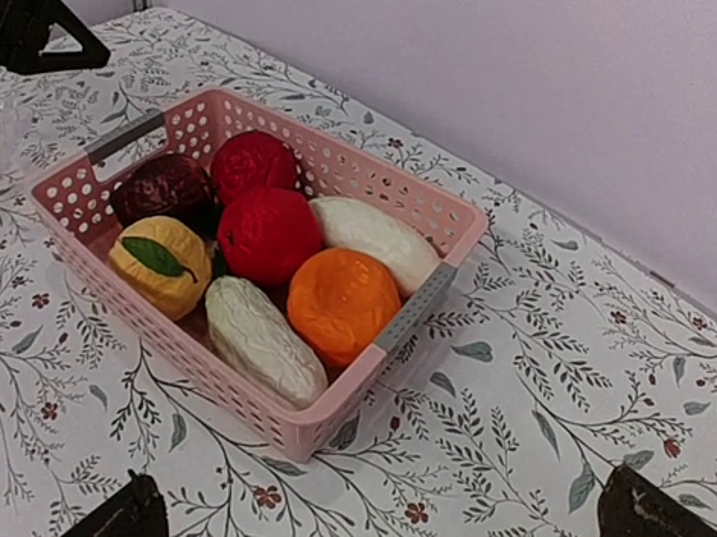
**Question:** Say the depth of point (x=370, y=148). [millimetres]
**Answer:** 546 mm, roughly.

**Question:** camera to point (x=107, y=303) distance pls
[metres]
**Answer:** That's 0.356 m.

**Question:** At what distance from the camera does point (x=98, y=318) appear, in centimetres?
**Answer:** 36.5 cm.

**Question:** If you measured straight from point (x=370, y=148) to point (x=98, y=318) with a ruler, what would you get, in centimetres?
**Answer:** ~32.7 cm

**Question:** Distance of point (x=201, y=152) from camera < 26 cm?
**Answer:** no

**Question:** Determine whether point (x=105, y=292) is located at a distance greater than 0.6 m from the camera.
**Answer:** no

